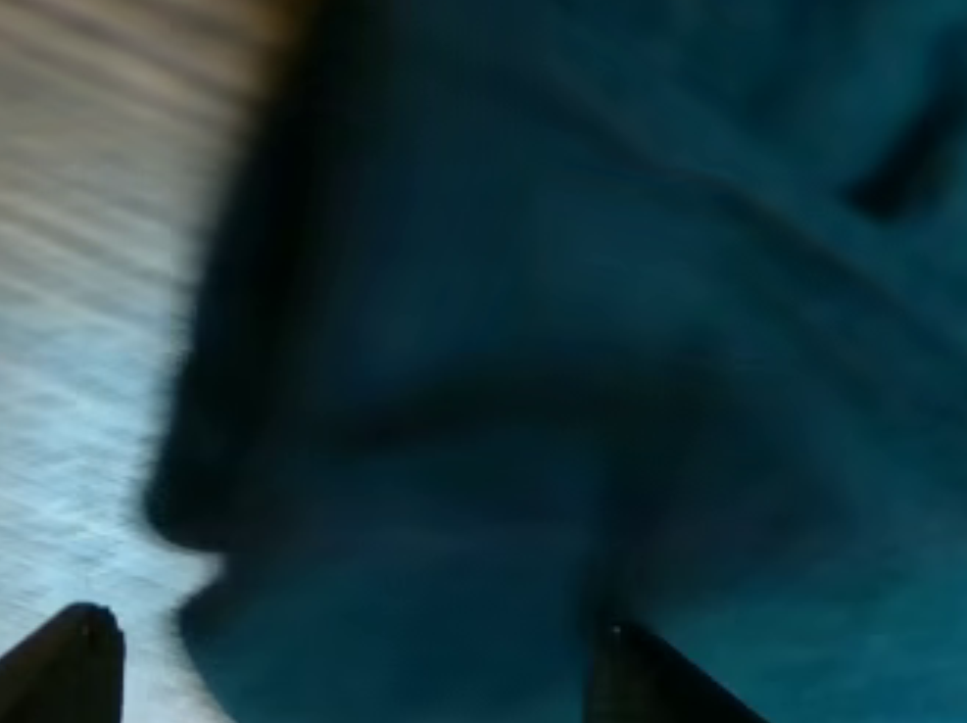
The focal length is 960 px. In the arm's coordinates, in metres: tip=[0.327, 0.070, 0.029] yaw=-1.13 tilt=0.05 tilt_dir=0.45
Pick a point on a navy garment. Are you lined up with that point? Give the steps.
Navy garment: pixel (748, 301)
Where the gripper would land: (355, 460)
Error right in the image ≈ 0.049 m
Error up in the image ≈ 0.023 m
Image right, in the arm's axes = (cos(yaw), sin(yaw)) = (cos(-1.13), sin(-1.13)) = (0.427, -0.904)
Image up, in the arm's axes = (-sin(yaw), cos(yaw)) = (0.904, 0.427)
Move = error right × image right + error up × image up = 0.049 × (0.427, -0.904) + 0.023 × (0.904, 0.427) = (0.042, -0.034) m
Goal = tip + move = (0.327, 0.070) + (0.042, -0.034) = (0.369, 0.036) m
Distance to move = √(0.042² + (-0.034)²) = 0.054 m
Lined up (within 0.02 m)? 0.054 ≥ 0.02, so no
